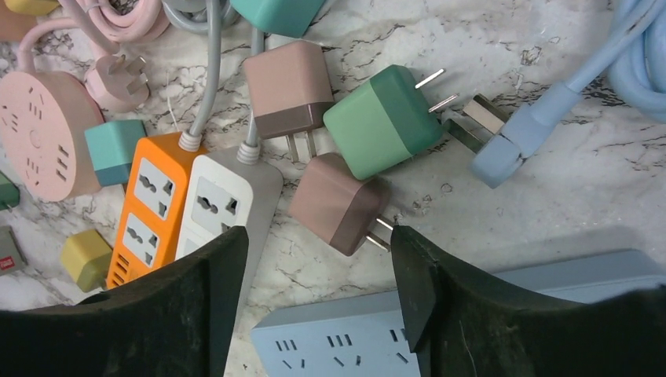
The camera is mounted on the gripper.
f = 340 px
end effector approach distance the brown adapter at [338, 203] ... 2.8 centimetres
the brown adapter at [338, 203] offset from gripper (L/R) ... right: 0.9 centimetres
